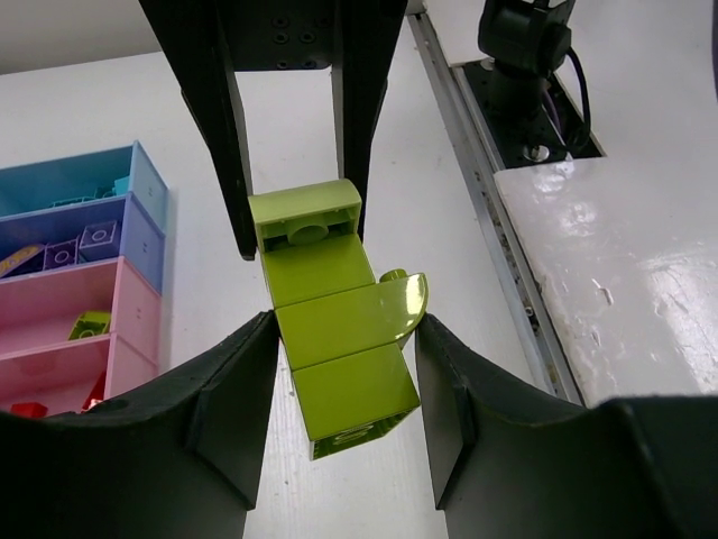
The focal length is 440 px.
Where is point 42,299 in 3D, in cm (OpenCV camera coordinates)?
(-29.6, 2.2, 40.1)

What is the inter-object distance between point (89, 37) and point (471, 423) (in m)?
0.859

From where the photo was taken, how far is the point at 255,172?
0.526 m

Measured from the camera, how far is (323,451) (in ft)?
0.434

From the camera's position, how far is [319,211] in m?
0.129

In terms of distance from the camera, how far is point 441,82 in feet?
1.942

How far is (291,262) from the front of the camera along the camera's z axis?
136 mm

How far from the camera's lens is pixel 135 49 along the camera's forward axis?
0.711m

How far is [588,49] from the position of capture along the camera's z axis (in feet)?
1.971

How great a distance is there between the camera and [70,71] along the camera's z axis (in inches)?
26.17

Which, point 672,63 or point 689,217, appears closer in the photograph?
point 689,217

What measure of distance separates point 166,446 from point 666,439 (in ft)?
0.220

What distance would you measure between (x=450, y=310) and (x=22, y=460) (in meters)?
0.388

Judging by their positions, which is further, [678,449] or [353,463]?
[353,463]

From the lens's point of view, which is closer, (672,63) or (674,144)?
(674,144)

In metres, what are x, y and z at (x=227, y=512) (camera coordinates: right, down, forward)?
(-0.030, 0.053, 0.098)

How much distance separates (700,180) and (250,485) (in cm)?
55.5

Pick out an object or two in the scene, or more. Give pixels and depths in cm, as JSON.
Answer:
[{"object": "light blue bin", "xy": [153, 185], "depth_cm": 47.4}]
